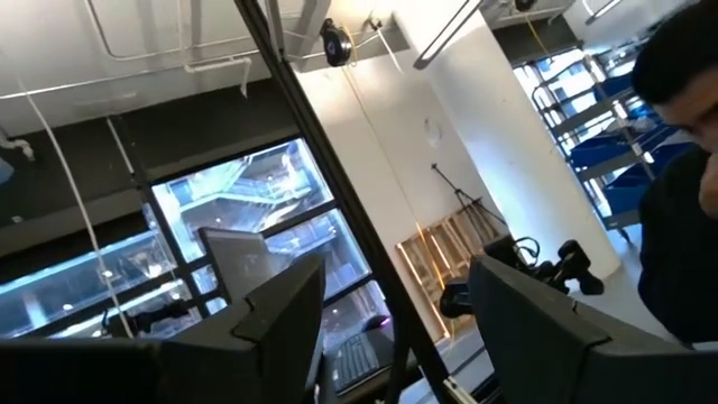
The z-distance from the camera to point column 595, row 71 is 471 cm.
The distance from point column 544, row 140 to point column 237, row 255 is 289 cm.
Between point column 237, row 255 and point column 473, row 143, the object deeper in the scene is point column 473, row 143.
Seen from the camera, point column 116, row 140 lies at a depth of 298 cm.
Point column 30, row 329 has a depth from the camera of 248 cm.
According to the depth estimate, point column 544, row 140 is 312 cm from the camera.
